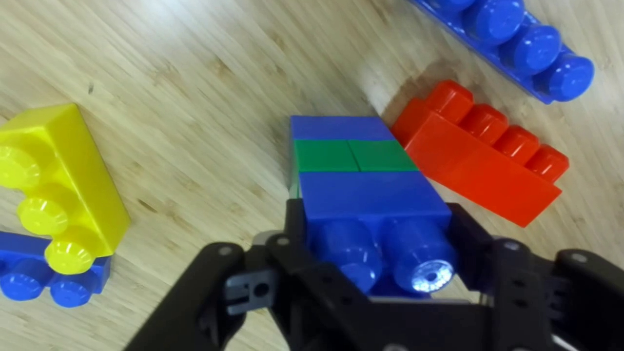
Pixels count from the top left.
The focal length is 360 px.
**Question:** Find out if the blue block at (365, 195) is farther than 29 centimetres from the camera
Reply YES or NO.
**Answer:** NO.

**Question:** what is distance of the spot at (96, 27) to the camera
Report lengths in cm.
**Answer:** 21

**Question:** Which is further into the scene, the red brick at (473, 165) or the green brick at (356, 155)?
**Answer:** red brick

**Question:** Estimate the distance between the camera and the spot at (350, 112). Report lengths in cm.
**Answer:** 25

**Question:** Is the spot at (88, 192) less than 12 centimetres away from where the picture was taken? Reply YES or NO.
**Answer:** NO.

